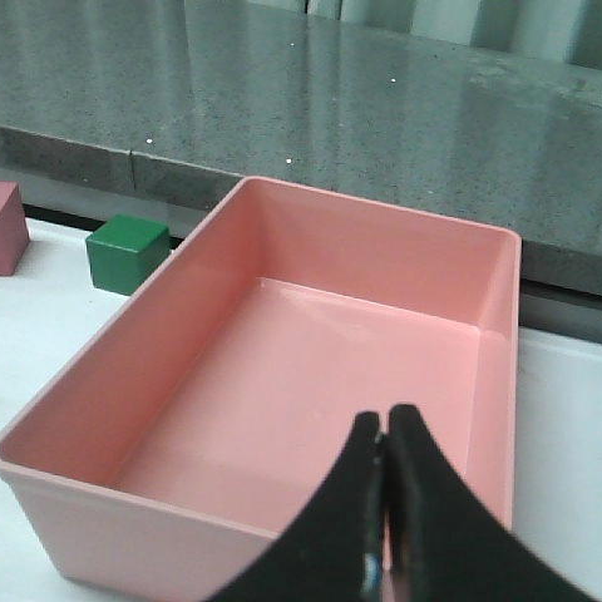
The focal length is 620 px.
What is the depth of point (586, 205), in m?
0.598
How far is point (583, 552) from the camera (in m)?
0.397
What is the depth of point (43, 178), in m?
0.591
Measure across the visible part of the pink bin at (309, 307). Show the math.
Actual span: about 25.1 cm
Edges: (48, 384), (514, 398)
Span in the image = sqrt((514 - 48)^2 + (398 - 384)^2) = 466 px
